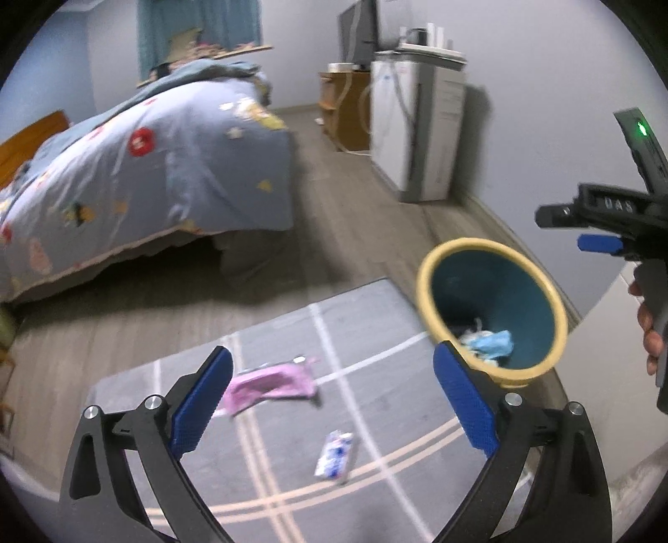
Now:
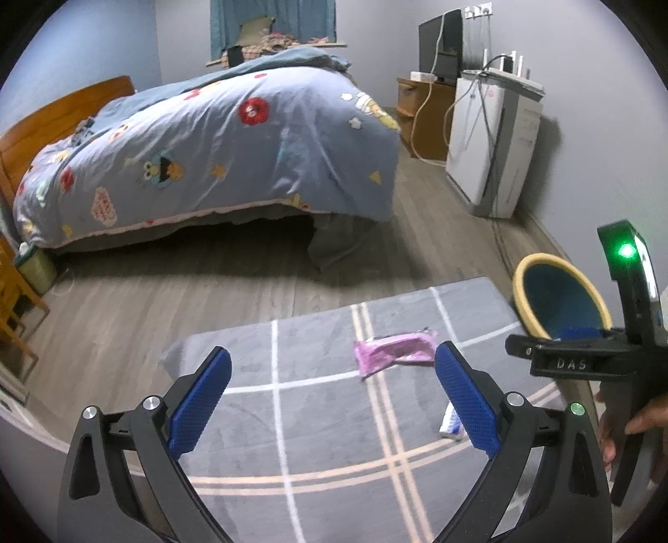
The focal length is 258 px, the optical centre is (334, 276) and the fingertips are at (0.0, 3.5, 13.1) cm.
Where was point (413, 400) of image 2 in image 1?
[286, 439]
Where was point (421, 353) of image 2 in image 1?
[290, 387]
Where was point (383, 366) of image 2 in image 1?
[251, 403]
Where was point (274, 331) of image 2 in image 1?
[157, 371]
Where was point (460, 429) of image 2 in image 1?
[342, 472]
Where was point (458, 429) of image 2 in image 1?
[337, 472]
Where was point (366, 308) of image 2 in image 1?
[237, 338]
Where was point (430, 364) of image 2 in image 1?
[301, 398]
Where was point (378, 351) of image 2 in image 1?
[240, 388]
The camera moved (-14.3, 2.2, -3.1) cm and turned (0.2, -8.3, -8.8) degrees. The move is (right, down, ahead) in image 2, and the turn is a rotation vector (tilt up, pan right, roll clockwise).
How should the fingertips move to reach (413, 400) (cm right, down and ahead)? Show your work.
In image 1: (286, 439)
Lens distortion: too large to triangulate
Estimated depth ≈ 27.9 cm
Right of the camera ≈ 9.7 cm
Down from the camera ≈ 15.3 cm
From the fingertips = (right, down, depth) − fingertips = (9.7, 15.3, 27.9) − (0.0, 3.5, 13.1) = (9.7, 11.8, 14.8) cm
Between the fingers? no
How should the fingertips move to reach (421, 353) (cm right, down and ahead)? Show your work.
In image 1: (290, 387)
Lens distortion: too large to triangulate
Estimated depth ≈ 30.6 cm
Right of the camera ≈ 11.1 cm
Down from the camera ≈ 10.0 cm
From the fingertips = (right, down, depth) − fingertips = (11.1, 10.0, 30.6) − (0.0, 3.5, 13.1) = (11.1, 6.5, 17.5) cm
Between the fingers? no
